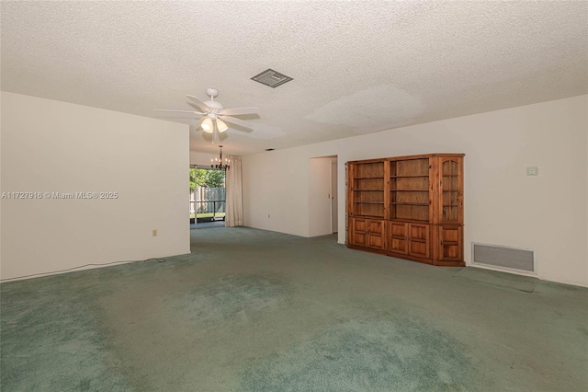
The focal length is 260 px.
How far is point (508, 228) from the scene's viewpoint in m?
4.16

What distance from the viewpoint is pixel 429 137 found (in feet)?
16.4

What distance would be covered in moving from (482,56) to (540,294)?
299 cm

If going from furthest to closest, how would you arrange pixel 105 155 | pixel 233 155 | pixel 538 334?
pixel 233 155 > pixel 105 155 > pixel 538 334

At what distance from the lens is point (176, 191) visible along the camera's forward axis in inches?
205

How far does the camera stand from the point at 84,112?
4.18 metres

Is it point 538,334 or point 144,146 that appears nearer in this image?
point 538,334

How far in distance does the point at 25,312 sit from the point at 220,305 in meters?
2.02

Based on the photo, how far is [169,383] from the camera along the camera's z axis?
1713mm

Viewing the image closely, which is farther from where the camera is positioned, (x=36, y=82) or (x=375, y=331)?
(x=36, y=82)

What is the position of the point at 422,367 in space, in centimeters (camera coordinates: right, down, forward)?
(93, 125, 186)

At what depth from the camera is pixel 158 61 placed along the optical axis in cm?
264

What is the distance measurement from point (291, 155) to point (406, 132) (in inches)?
137

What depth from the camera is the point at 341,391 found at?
5.39ft

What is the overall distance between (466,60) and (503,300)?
275 centimetres

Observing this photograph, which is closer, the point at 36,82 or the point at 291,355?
the point at 291,355

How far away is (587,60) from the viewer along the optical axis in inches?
103

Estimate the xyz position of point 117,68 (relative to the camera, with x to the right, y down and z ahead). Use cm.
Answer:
(-196, -141, 283)

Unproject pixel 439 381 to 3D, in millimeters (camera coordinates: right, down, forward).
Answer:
(983, 1250, 1725)

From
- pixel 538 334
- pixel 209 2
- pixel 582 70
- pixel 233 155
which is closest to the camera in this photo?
pixel 209 2

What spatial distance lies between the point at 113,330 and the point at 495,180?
560cm

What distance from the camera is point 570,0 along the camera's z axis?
1812mm

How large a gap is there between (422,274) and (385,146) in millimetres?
2858
